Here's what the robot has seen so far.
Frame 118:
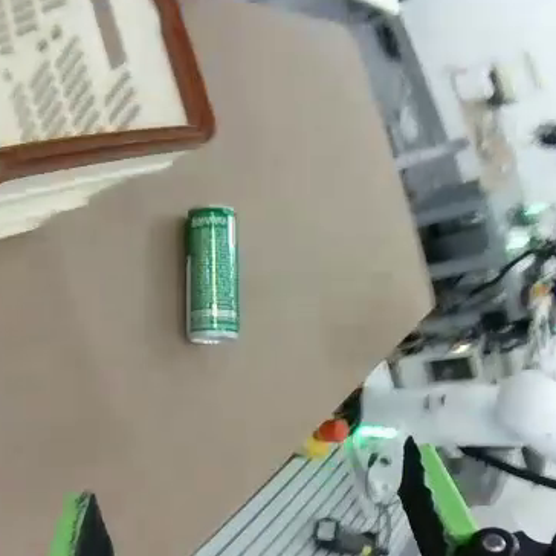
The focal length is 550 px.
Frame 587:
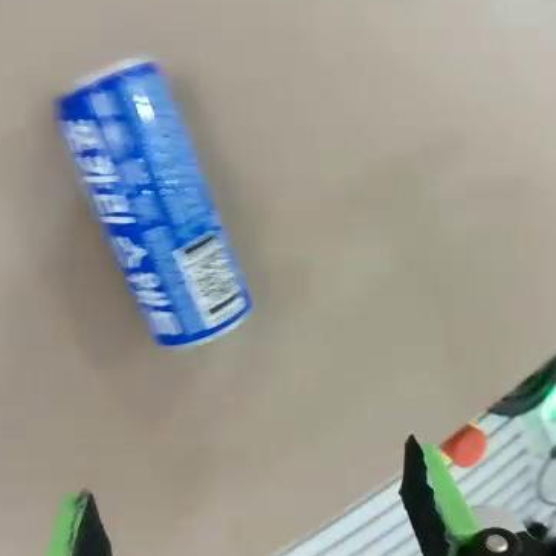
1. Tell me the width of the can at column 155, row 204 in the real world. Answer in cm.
5.2 centimeters.
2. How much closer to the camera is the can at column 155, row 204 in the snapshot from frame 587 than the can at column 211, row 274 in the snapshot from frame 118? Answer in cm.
29.2 centimeters.
